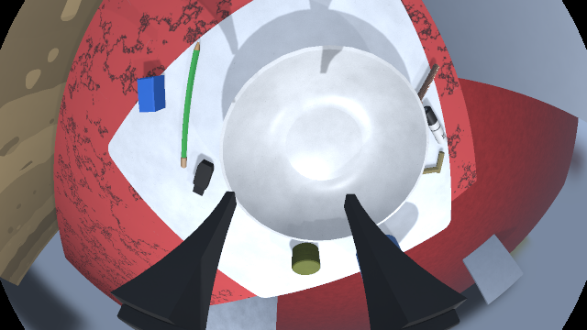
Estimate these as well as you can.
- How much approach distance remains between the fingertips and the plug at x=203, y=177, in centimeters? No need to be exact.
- 9 centimeters.
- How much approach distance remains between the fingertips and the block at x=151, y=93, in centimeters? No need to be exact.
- 8 centimeters.
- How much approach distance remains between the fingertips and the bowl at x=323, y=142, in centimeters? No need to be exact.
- 10 centimeters.
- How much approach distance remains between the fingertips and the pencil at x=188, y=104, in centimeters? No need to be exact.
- 10 centimeters.
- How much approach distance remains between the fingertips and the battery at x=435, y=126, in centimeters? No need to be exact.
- 9 centimeters.
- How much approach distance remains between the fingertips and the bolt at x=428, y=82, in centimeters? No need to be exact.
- 9 centimeters.
